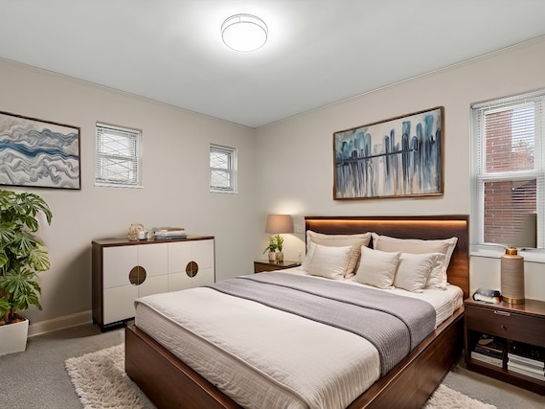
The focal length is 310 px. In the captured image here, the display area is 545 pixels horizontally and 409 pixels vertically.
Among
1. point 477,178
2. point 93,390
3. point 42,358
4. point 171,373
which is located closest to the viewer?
point 171,373

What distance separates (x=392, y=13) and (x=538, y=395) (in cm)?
286

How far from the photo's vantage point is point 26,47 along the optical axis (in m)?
2.61

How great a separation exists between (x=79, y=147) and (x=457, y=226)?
397 centimetres

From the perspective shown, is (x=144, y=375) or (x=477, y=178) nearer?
(x=144, y=375)

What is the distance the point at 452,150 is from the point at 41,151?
4092 mm

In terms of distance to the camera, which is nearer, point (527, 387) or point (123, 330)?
point (527, 387)

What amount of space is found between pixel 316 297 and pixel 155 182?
262cm

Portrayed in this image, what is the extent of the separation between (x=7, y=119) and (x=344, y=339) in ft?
11.4

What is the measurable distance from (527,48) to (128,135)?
4122 mm

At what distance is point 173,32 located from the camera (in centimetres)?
242

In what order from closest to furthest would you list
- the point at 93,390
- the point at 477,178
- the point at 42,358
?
the point at 93,390
the point at 42,358
the point at 477,178

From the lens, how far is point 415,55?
289 cm

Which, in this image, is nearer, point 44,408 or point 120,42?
point 44,408

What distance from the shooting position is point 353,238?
140 inches

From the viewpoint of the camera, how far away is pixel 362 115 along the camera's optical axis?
3.79 metres

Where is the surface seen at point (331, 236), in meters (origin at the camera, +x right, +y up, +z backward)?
(0.71, -0.38, -3.78)

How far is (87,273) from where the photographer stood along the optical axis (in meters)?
3.35

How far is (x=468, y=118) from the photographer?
118 inches

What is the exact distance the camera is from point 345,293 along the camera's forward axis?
2498 millimetres

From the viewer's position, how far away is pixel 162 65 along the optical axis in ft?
9.78

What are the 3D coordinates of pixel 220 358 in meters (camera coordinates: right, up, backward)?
(-0.26, -0.77, -1.54)

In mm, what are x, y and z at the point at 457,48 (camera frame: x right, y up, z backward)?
(1618, 1371, -2792)
